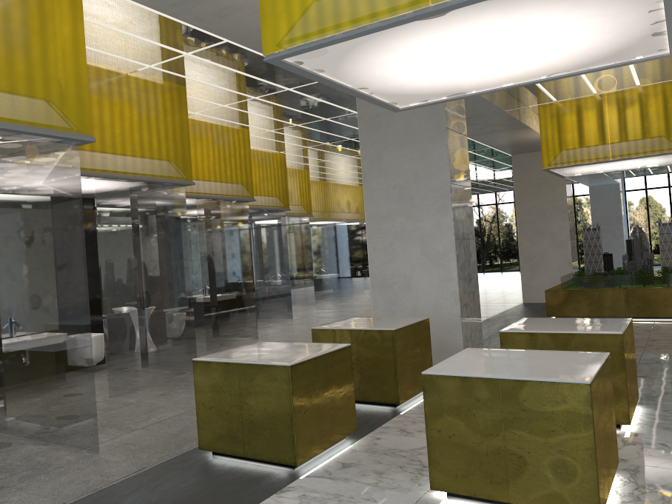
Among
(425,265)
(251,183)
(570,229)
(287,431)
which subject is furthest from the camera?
(570,229)

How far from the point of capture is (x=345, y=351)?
7865 mm

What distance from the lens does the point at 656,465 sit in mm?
7173

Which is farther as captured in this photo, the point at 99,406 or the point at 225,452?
the point at 99,406

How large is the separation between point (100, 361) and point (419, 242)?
7.56 m

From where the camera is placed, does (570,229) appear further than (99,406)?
Yes

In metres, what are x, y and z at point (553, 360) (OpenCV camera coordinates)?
(1.93, 1.00, 6.52)

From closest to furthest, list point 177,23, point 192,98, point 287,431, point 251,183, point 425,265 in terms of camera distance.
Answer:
point 287,431 < point 177,23 < point 425,265 < point 192,98 < point 251,183

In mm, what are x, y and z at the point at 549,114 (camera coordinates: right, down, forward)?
(5545, -3713, 19069)

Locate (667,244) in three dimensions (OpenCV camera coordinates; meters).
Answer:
(8.99, -0.21, 20.73)

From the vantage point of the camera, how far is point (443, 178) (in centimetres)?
1217

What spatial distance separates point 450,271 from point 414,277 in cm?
63

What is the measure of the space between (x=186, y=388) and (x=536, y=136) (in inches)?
569

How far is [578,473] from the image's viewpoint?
5594mm

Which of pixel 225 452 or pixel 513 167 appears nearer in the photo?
pixel 225 452

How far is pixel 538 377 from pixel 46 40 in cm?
611

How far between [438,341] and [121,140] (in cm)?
680

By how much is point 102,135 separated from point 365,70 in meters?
5.56

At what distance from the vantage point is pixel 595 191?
45520mm

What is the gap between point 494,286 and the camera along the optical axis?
34938 mm

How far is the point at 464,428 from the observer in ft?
19.5

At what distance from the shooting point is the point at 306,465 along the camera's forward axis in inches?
276

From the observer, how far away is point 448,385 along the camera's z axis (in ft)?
19.6
